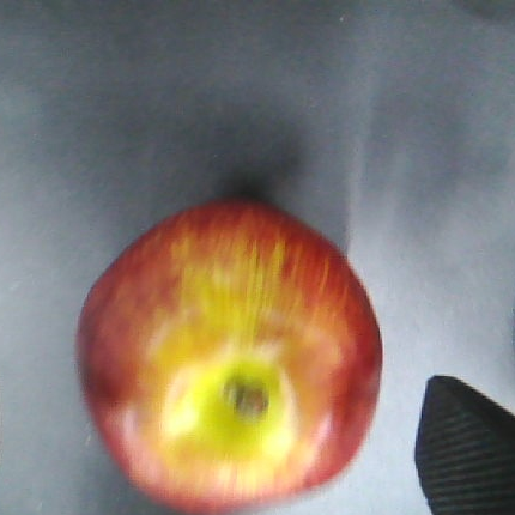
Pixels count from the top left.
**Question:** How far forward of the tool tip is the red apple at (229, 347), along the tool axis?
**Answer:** 1.1 cm

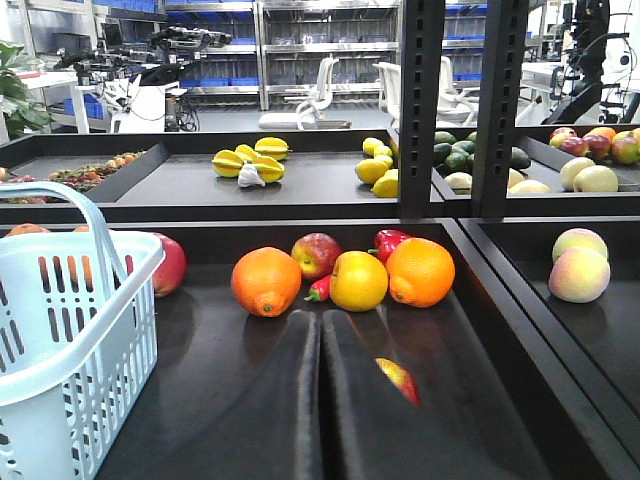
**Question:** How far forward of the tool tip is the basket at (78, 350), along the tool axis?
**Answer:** 20.1 cm

